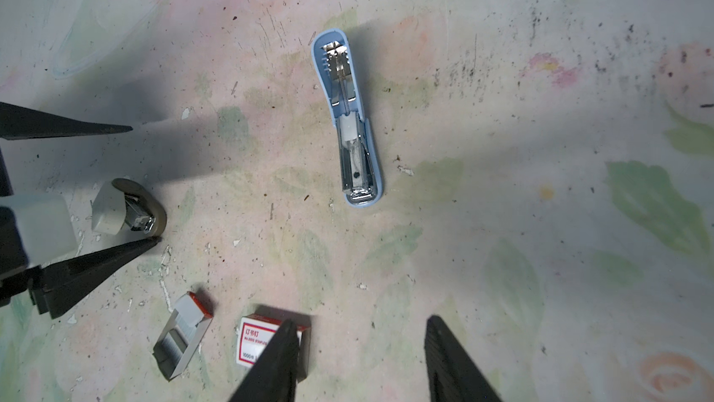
Would you say the red-and-white box near [256, 328] is to the right of my fingertips?
A) No B) Yes
A
The direction from the red-and-white box near [256, 328] to the blue stapler in the image: down or up?
A) up B) down
A
